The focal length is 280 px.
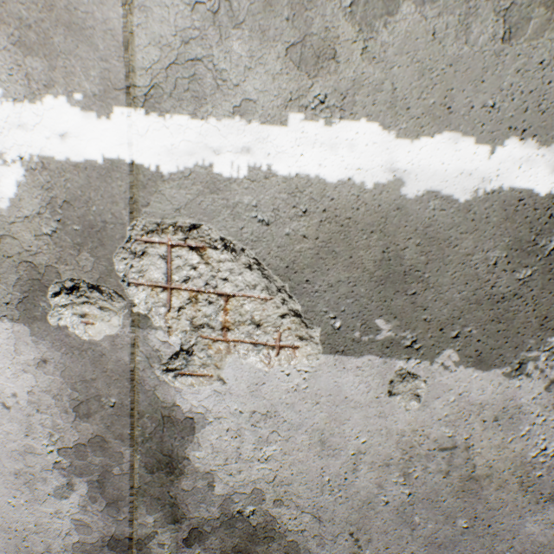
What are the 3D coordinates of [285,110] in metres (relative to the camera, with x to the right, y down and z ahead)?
(0.02, -0.40, 0.66)

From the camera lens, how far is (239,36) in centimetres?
63

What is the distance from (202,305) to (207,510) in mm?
660

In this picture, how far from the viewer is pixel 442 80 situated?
0.63m

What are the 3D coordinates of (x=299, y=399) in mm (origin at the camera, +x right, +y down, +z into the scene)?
(66, 354, 800)

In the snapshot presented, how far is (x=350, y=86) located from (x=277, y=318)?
1.95ft

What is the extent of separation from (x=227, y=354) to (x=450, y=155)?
0.77 m

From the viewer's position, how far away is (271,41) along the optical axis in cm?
63

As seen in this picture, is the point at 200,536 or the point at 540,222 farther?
the point at 200,536

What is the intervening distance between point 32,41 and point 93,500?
129 cm

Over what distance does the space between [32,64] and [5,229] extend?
0.42 metres

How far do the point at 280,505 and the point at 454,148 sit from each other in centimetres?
111

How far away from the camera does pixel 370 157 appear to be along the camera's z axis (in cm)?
68

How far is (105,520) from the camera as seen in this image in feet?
2.92

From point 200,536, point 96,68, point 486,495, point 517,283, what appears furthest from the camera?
point 200,536

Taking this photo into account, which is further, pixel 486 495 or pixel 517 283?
pixel 486 495

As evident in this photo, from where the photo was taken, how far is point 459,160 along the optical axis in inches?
26.3

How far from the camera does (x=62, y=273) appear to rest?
771 millimetres

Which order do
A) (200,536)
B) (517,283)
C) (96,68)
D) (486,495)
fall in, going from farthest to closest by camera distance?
(200,536)
(486,495)
(517,283)
(96,68)

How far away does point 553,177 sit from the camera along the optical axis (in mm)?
666

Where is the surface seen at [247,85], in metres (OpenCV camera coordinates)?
(-0.07, -0.45, 0.65)

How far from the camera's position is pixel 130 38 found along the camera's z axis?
642 millimetres

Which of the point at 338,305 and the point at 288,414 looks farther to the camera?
the point at 288,414
